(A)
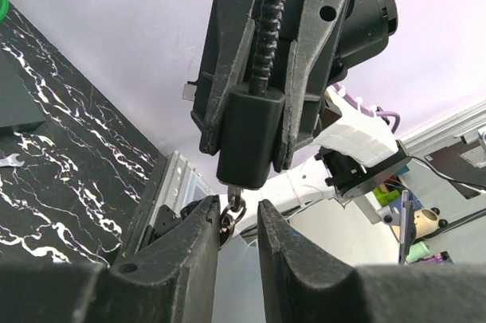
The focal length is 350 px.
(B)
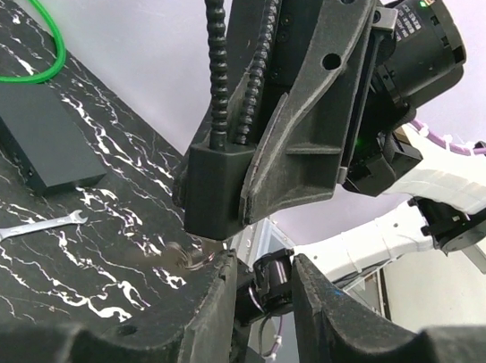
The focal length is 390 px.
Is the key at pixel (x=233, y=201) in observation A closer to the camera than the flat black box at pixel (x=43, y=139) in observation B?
yes

